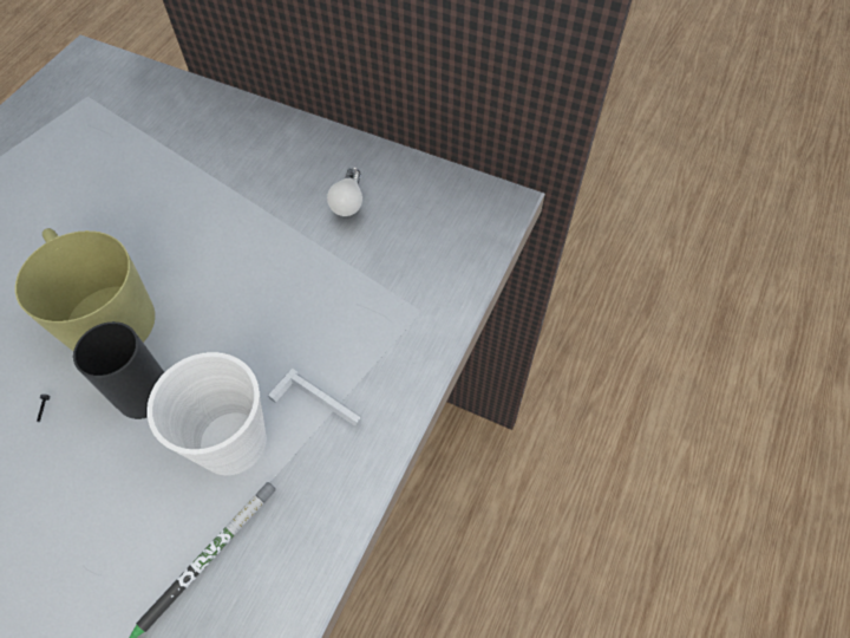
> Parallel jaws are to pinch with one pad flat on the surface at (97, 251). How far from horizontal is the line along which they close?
4 degrees
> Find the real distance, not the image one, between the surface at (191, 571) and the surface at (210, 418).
0.11 m
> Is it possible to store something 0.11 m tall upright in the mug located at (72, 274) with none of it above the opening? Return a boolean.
False
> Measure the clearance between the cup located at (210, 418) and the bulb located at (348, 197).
0.19 m
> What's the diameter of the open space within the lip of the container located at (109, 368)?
0.04 m
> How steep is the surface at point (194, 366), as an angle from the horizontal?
81 degrees
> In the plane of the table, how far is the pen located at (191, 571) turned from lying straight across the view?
52 degrees
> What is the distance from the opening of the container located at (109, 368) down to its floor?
0.07 m
